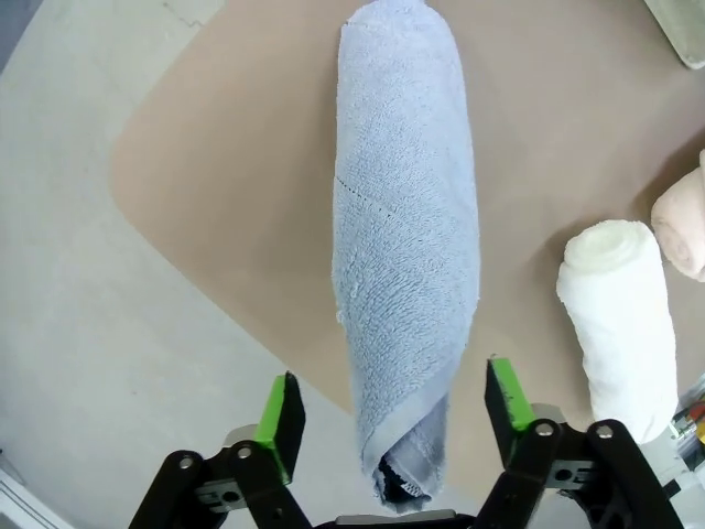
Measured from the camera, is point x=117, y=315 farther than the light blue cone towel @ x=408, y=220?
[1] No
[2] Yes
[2]
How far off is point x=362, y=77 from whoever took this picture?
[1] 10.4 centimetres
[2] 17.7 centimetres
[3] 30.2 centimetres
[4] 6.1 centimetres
[2]
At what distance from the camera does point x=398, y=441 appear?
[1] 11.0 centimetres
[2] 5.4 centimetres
[1]
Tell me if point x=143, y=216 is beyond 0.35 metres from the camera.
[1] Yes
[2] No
[2]
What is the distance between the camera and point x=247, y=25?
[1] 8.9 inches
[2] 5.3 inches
[1]
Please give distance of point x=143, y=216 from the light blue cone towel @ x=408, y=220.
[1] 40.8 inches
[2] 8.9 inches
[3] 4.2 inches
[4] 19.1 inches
[2]
